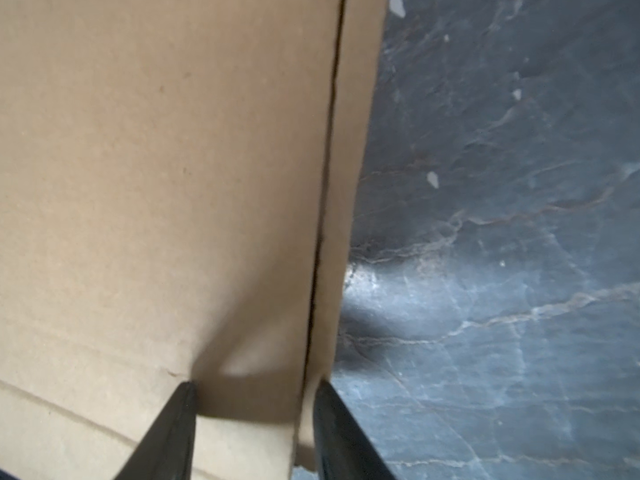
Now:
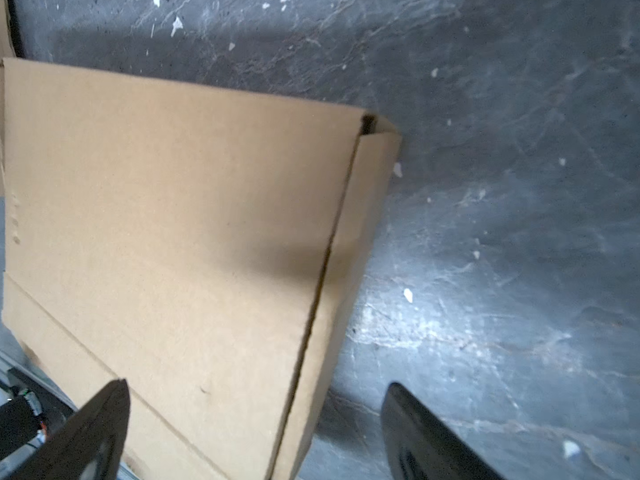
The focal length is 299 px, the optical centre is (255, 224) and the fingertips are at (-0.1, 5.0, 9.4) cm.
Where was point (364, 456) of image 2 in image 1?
[403, 396]
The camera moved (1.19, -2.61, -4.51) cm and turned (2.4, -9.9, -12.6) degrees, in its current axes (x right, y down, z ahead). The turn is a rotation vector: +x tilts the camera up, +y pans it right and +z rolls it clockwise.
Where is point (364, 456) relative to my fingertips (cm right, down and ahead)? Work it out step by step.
Same point in image 1: (403, 396)
Lens distortion: small
Without the rotation = (403, 396) rotated by (-2.4, 9.9, 12.6) degrees = (429, 470)
Parallax in x = 429 - 364 = 65 px
Pixels from centre = 429 - 255 = 174 px
Depth = (focal length × move right - pixels from centre × move ahead) / parallax = (299 × 1.19 - 174 × (-4.51)) / 65 = (355.81 - (-784.74)) / 65 = 1140.55 / 65 = 17.5 cm
Right of the camera ≈ 6.5 cm
Down from the camera ≈ 12.8 cm
Offset = (right, down, depth) - fingertips = (6.5, 12.8, 17.5) - (-0.1, 5.0, 9.4) = (6.6, 7.8, 8.1) cm
Between the fingers? no
